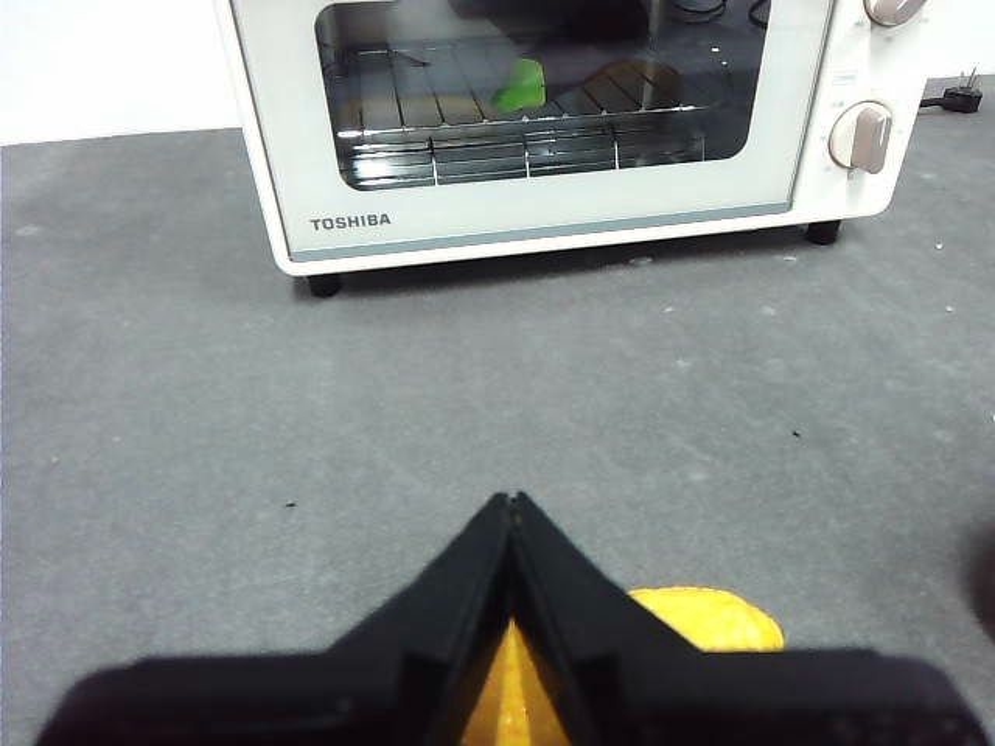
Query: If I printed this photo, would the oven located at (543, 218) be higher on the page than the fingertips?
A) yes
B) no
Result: A
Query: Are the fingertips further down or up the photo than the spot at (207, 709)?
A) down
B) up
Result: B
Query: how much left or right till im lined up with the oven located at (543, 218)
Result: Right by 1.8 centimeters
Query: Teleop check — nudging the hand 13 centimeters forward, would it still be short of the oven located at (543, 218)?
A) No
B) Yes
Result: B
